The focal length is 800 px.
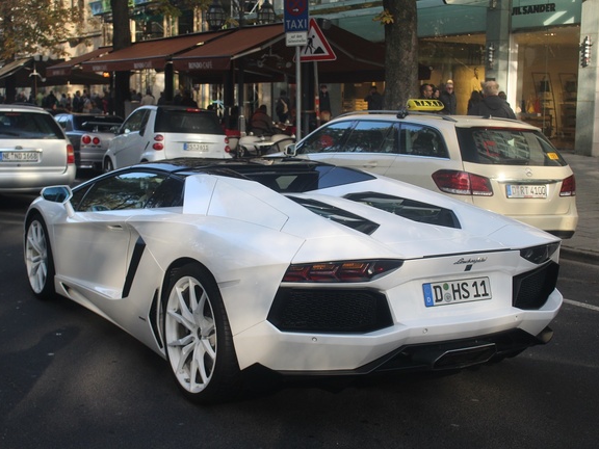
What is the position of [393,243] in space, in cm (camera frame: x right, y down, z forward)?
(45, 9, 384)

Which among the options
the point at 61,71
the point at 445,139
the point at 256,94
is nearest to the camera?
the point at 445,139

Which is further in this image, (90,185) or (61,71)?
(61,71)

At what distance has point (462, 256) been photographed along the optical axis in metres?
3.90

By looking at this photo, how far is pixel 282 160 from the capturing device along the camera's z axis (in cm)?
550

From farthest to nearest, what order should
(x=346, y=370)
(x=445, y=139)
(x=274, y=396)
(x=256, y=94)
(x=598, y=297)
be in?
(x=256, y=94) → (x=445, y=139) → (x=598, y=297) → (x=274, y=396) → (x=346, y=370)

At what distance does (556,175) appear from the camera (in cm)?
841

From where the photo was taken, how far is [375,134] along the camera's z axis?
30.6 feet

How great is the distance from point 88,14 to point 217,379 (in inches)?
1858

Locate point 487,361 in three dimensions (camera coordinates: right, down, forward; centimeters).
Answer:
(95, 69, 403)

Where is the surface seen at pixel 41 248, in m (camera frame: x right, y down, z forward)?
(-2.09, 0.20, 6.40)

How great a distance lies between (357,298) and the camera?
367 cm

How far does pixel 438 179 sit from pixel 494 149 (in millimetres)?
665

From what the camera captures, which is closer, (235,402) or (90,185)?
(235,402)

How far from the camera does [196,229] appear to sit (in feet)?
14.0

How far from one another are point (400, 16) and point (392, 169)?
490 cm

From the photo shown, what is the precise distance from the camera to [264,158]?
18.7 ft

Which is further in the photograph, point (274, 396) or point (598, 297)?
point (598, 297)

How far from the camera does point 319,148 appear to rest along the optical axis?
32.9 ft

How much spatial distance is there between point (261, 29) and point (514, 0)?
7041mm

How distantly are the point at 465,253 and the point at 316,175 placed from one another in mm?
1509

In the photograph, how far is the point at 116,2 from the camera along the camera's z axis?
81.6ft

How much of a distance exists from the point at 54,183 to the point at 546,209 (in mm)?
7223
